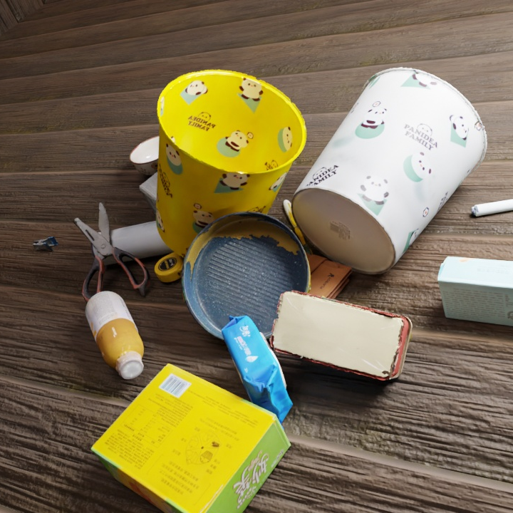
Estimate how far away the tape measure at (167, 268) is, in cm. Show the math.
Endpoints: (169, 253), (169, 283)
Physical size ≈ 5.3 cm
Size in the image = 283 - 253 = 30 px
Focal length ≈ 650 px
Distance from the camera = focal length · physical size / size in the image = 650 · 5.3 / 30 = 114.8 cm
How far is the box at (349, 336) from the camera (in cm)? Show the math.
Endpoints: (274, 319), (406, 351)
Physical size ≈ 17.6 cm
Size in the image = √((406 - 274)² + (351 - 319)²) = 136 px
Distance from the camera = focal length · physical size / size in the image = 650 · 17.6 / 136 = 84.1 cm
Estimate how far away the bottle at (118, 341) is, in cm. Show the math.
Endpoints: (96, 292), (136, 377)
Physical size ≈ 15.1 cm
Size in the image = √((136 - 96)² + (377 - 292)²) = 94 px
Distance from the camera = focal length · physical size / size in the image = 650 · 15.1 / 94 = 104.4 cm
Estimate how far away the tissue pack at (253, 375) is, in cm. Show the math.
Endpoints: (235, 316), (281, 423)
Physical size ≈ 15.6 cm
Size in the image = √((281 - 235)² + (423 - 316)²) = 116 px
Distance from the camera = focal length · physical size / size in the image = 650 · 15.6 / 116 = 87.4 cm
